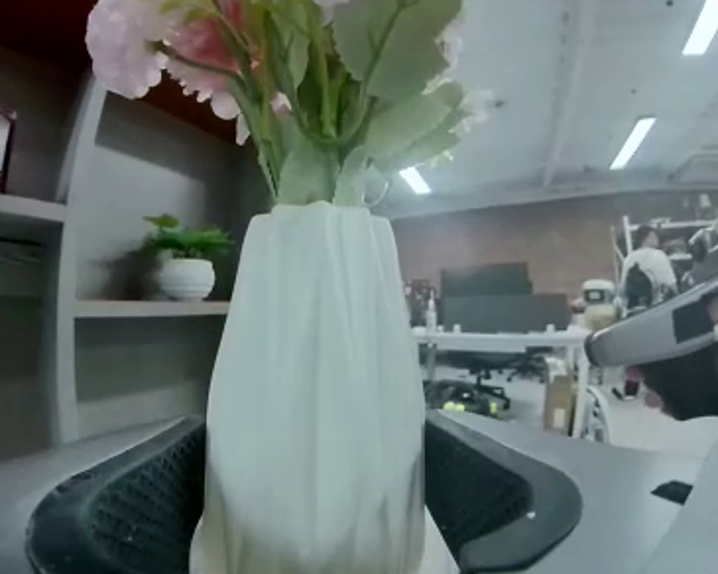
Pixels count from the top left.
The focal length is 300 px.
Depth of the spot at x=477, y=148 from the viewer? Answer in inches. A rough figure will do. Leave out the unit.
145

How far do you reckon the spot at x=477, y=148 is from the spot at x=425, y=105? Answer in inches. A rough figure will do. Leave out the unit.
170

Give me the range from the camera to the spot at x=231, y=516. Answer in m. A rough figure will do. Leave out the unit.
0.06

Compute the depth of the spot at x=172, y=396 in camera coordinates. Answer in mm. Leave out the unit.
336

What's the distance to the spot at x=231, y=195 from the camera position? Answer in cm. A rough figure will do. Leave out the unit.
44

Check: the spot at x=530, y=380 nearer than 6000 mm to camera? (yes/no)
Yes

